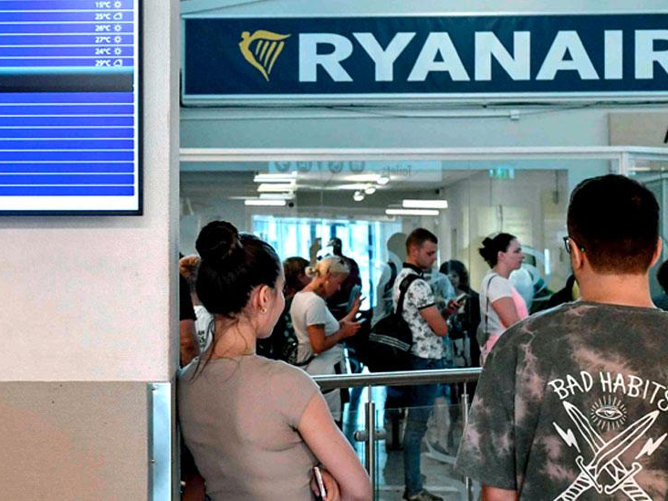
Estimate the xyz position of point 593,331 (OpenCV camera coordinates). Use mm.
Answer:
(501, 157, 2137)

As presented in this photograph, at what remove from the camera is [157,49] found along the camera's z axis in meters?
2.65

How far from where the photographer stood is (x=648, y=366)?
2.09 meters

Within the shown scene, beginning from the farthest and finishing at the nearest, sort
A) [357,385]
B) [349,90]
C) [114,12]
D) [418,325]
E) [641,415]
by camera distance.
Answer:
[349,90], [418,325], [357,385], [114,12], [641,415]

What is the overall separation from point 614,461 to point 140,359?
1.16m

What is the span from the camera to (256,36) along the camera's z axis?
10880mm

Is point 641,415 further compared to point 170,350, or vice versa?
point 170,350

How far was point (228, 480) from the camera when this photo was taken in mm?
2538

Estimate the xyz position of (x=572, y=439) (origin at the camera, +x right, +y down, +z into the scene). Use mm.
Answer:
(454, 360, 2105)

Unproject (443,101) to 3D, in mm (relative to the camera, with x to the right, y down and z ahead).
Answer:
(1090, -1487, 11033)

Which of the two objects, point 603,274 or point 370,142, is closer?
point 603,274

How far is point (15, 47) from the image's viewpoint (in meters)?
2.61

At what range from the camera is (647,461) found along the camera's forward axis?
6.85 feet

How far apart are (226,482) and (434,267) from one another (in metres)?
4.92

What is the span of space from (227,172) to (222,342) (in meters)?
5.12

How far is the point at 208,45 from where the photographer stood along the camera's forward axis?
10.8 m

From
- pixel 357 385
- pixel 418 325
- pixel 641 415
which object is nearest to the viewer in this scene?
pixel 641 415

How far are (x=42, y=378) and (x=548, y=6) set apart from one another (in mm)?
9149

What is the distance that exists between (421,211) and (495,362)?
5.47m

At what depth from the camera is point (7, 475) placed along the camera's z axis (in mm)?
2658

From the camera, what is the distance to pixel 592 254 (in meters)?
2.18

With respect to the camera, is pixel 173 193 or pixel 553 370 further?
pixel 173 193

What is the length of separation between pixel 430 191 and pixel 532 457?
18.2ft
